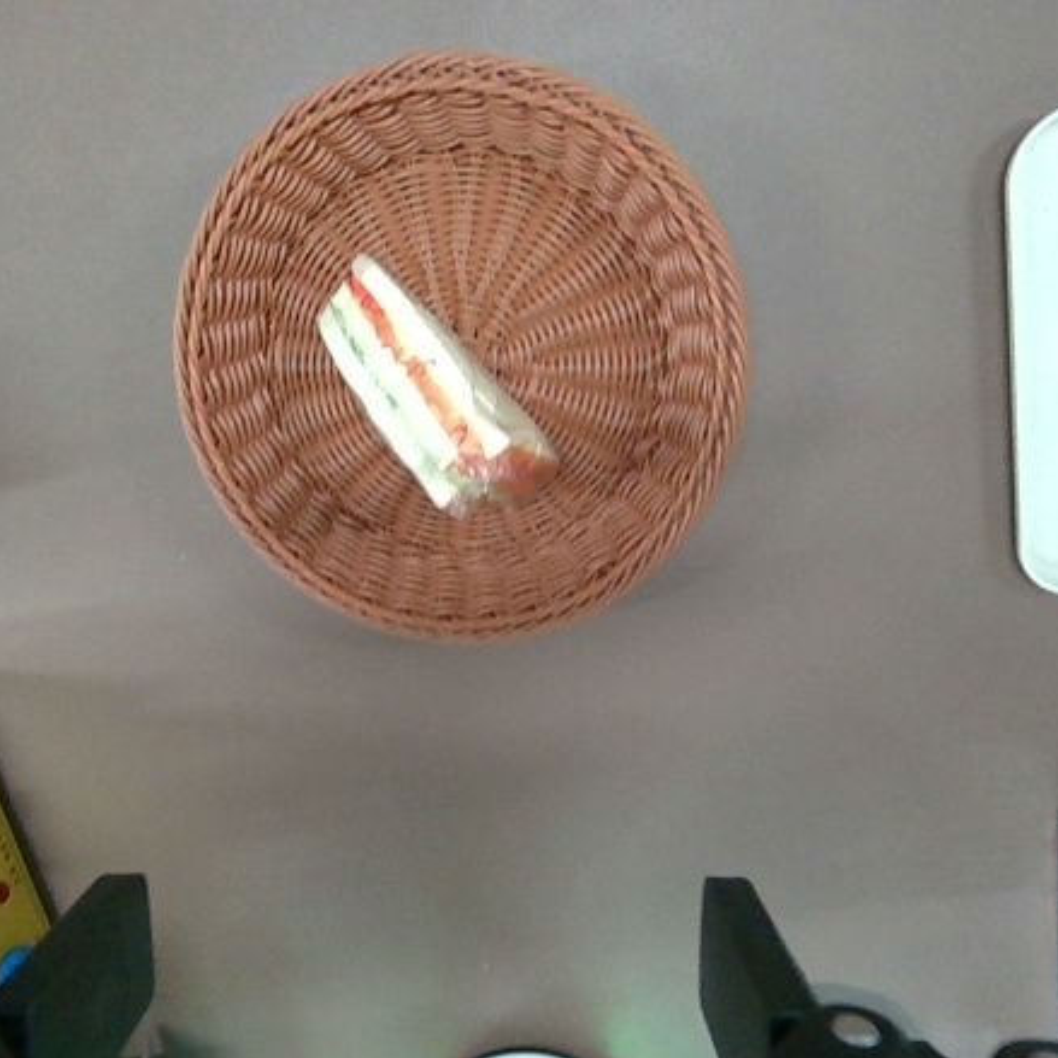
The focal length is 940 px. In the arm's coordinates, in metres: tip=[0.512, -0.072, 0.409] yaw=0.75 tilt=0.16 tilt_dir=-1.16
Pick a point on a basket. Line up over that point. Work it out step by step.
Basket: pixel (514, 194)
Spot straight below the gripper: (513, 467)
Error right in the image: about 0.002 m
Error up in the image: about 0.147 m
Image right, in the arm's axes = (cos(yaw), sin(yaw)) = (cos(0.75), sin(0.75)) = (0.732, 0.682)
Image up, in the arm's axes = (-sin(yaw), cos(yaw)) = (-0.682, 0.732)
Move = error right * image right + error up * image up = 0.002 * (0.732, 0.682) + 0.147 * (-0.682, 0.732) = (-0.099, 0.109) m
Goal = tip + move = (0.512, -0.072) + (-0.099, 0.109) = (0.413, 0.037) m
Distance to move = sqrt((-0.099)^2 + 0.109^2) = 0.147 m
Already lined up (within 0.02 m)? 0.147 >= 0.02, so no
